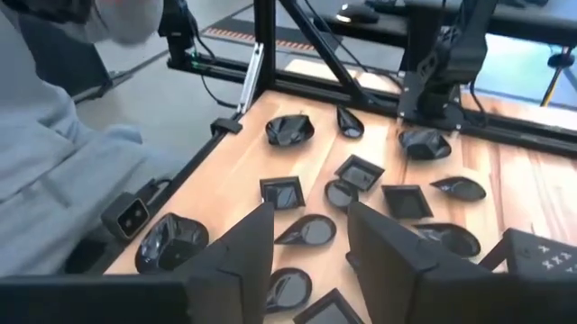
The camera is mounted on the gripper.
> Which is the more distant of pixel (x=207, y=14) and the leaf-shaped plate at (x=306, y=231)?
Pixel (x=207, y=14)
> I want to know how far pixel (x=94, y=200) is from the camera. In centimeters, please. No need to be exact. Don't use digits.
Fifty-two centimetres
> Find the depth of pixel (x=321, y=155). In centimeters, please. No need to be exact. Don't use digits.
Fifty-three centimetres
> camera to pixel (x=358, y=123) distance pls
In centimeters, please. No need to be exact. Don't use digits.
Fifty-eight centimetres
> How far is pixel (x=514, y=211) from where the picture was taken (centimeters)? No need to be exact. Don't use digits.
Forty-four centimetres
